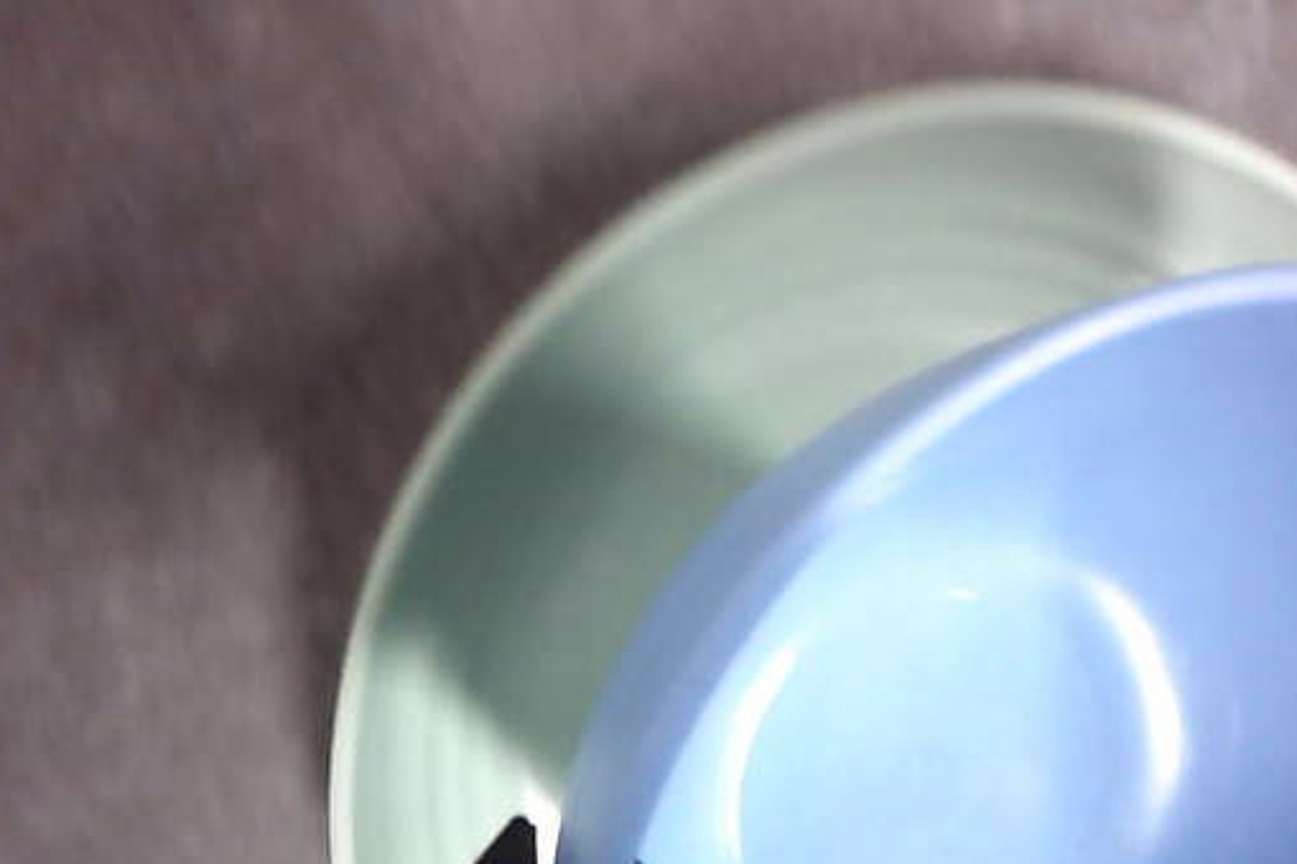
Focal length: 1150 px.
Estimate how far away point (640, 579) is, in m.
0.187
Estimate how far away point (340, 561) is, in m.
0.185
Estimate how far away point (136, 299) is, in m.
0.176
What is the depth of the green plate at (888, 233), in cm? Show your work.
Real size ≈ 15.0 cm
Opposite edges: (336, 722), (1159, 108)
Apparent size = sqrt((1159 - 336)^2 + (722 - 108)^2) = 1027 px
Depth = focal length * real size / apparent size = 1150 * 15.0 / 1027 = 16.8 cm
